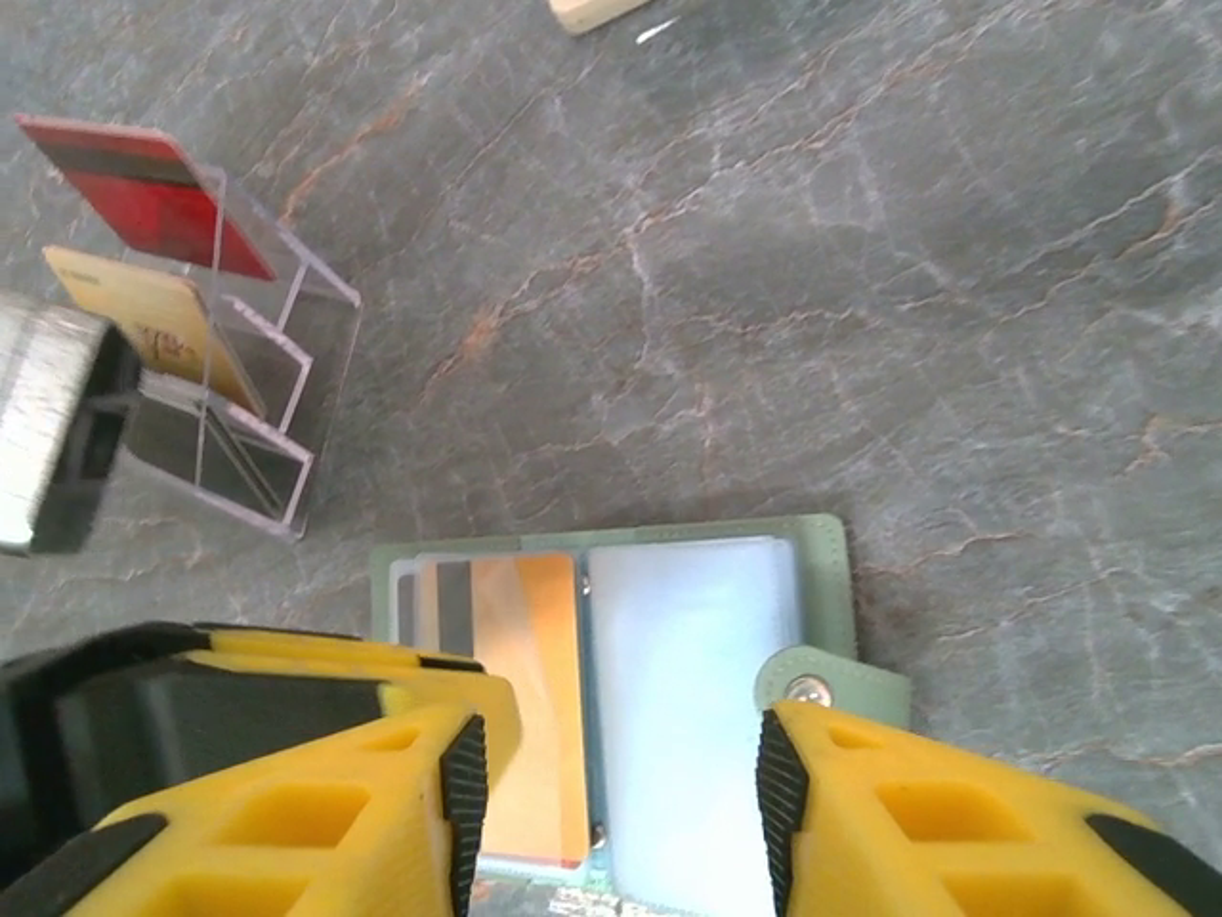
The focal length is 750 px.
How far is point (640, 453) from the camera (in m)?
0.224
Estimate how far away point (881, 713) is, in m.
0.166
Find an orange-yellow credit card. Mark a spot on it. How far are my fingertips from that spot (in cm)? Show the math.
Where the fingertips would meet: pixel (621, 733), depth: about 9.3 cm
Orange-yellow credit card: pixel (159, 310), depth: about 25.0 cm
Ahead = object depth - fingertip depth = 25.0 - 9.3 = 15.7 cm
Right of the fingertips: about -15.6 cm
Down from the fingertips: about -8.3 cm
Straight-line distance = sqrt(ahead^2 + right^2 + down^2) = sqrt(15.7^2 + (-15.6)^2 + (-8.3)^2) = 23.6 cm
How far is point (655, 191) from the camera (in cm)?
23.0
